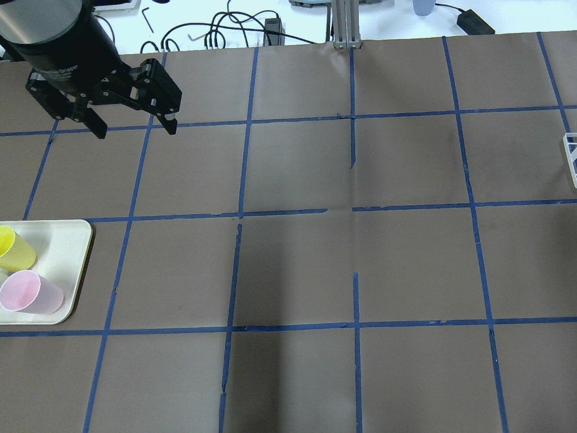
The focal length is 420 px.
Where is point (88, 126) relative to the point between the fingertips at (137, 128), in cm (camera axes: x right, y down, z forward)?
-4.9, 0.2, -2.4
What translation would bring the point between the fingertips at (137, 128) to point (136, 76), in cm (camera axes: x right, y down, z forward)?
4.4, -3.6, -9.3
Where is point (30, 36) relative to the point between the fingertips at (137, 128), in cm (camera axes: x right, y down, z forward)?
-0.4, -4.2, -17.7
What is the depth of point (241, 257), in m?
0.854
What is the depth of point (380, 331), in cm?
77.7
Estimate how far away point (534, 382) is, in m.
0.729
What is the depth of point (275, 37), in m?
1.174
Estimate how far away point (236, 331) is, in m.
0.795
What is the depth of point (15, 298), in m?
0.790
